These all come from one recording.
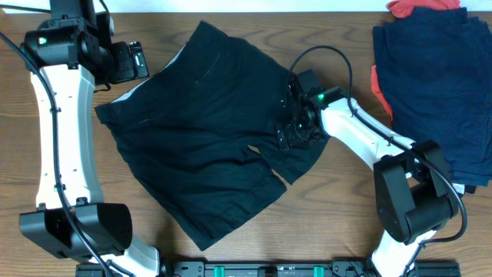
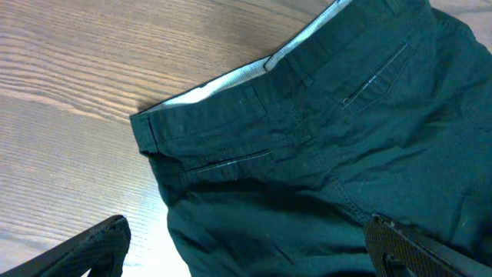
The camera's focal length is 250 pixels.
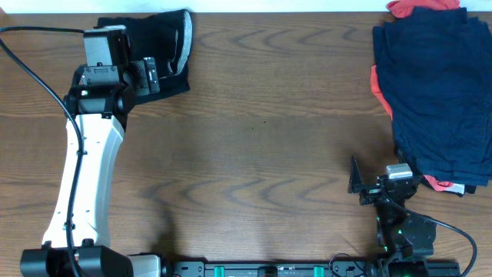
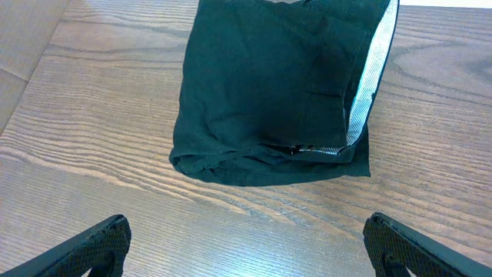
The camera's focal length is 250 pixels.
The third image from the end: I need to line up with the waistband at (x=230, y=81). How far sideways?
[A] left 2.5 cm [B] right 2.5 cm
A
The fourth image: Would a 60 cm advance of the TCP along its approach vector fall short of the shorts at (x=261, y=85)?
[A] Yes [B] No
B
